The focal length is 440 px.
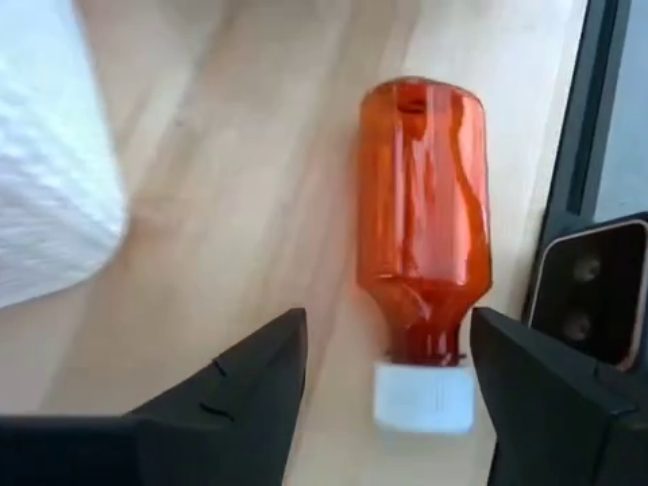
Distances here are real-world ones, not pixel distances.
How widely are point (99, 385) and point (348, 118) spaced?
0.123 metres

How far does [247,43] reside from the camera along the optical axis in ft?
0.543

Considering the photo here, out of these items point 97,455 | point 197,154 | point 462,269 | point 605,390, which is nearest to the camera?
point 97,455

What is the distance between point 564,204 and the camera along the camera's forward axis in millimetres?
165

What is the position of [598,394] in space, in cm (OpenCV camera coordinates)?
(4.0, 2.2, 6.0)

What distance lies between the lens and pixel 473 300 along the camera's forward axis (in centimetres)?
13.4

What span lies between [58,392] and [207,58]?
12.1cm

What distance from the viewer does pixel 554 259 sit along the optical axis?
147 millimetres

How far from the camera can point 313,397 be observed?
144mm

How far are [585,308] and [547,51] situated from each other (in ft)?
0.383

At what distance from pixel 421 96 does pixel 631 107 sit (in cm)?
136.3

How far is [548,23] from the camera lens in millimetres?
183

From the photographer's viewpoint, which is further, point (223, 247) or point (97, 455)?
point (223, 247)

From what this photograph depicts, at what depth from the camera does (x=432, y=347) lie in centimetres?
12.9

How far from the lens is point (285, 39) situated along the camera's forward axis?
0.550ft

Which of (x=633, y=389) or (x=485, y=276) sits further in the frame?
(x=485, y=276)

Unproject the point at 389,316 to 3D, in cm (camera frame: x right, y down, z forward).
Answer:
(2.1, 2.3, 13.6)

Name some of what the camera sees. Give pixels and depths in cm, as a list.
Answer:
- bottle (425, 218): 13.2 cm
